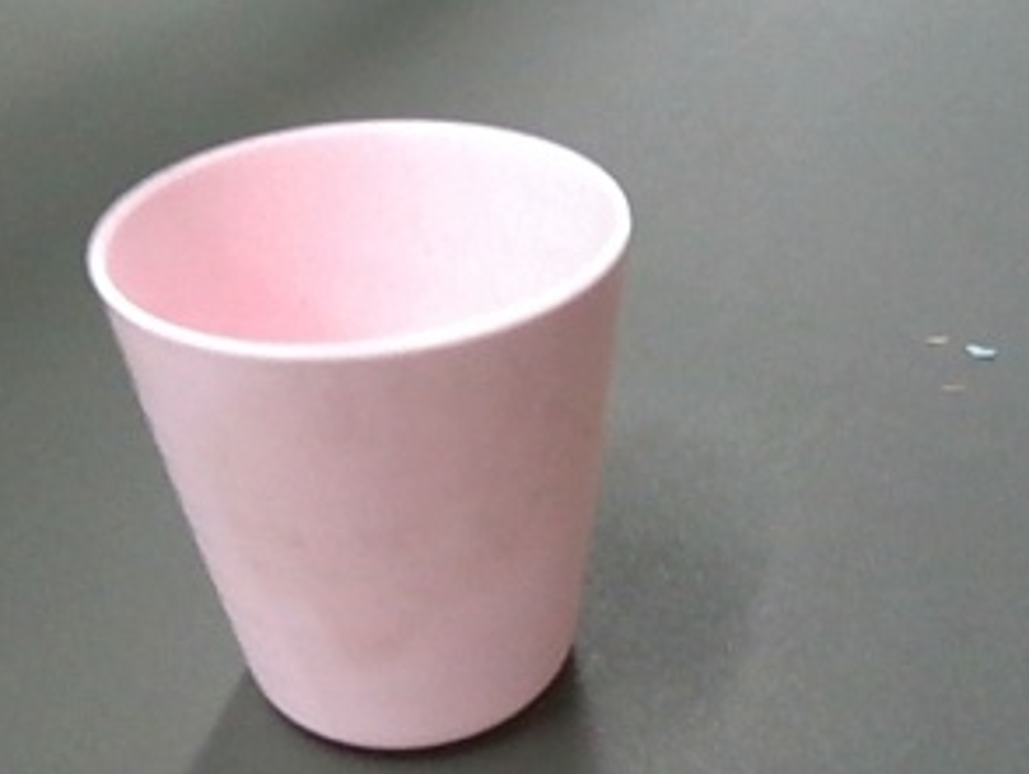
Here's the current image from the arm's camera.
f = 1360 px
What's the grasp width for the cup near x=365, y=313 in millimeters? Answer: Approx. 66 mm.
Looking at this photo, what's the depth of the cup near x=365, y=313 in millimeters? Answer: Approx. 233 mm.
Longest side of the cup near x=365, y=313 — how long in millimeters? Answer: Approx. 100 mm.
